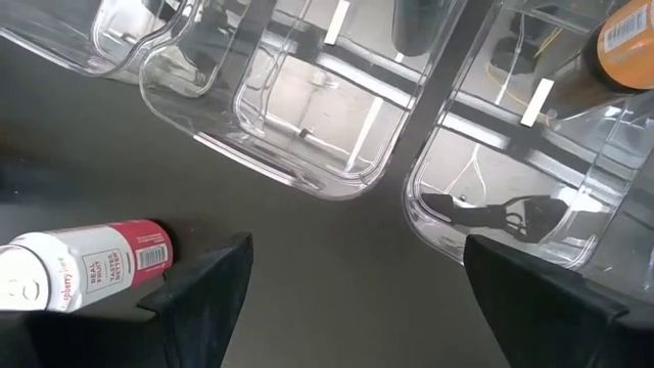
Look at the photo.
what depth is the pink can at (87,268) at 22.3cm
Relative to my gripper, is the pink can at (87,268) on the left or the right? left
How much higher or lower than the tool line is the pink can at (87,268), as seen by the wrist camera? down 7.6cm
